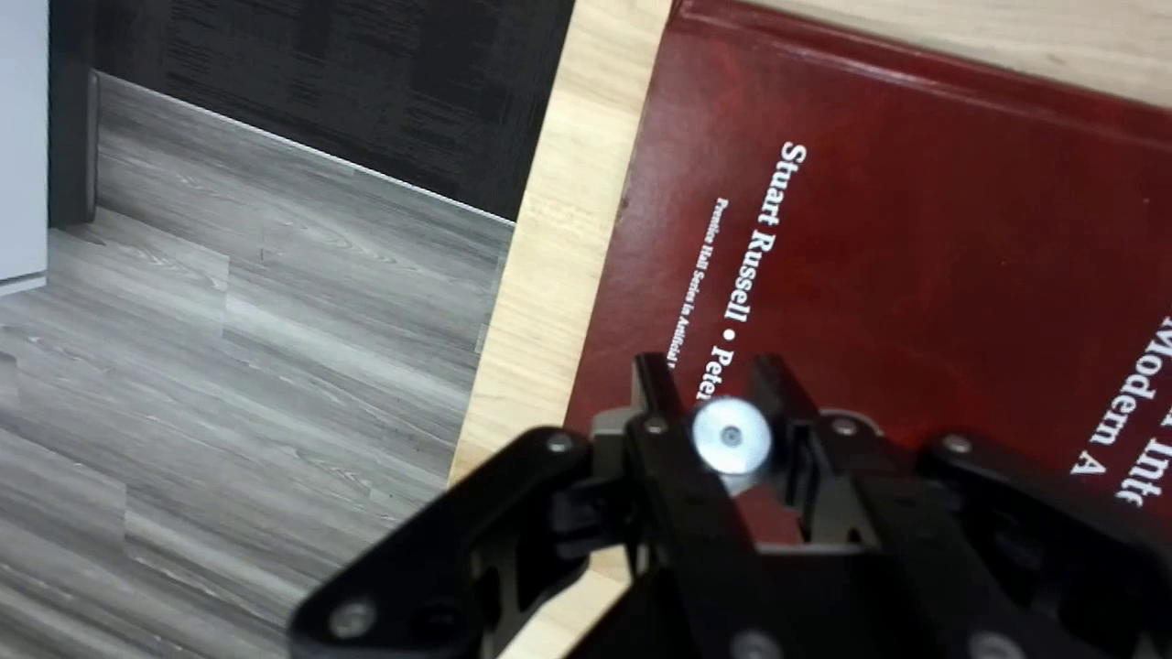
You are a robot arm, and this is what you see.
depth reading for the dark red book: 220 mm
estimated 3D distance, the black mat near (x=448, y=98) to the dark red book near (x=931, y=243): 1086 mm
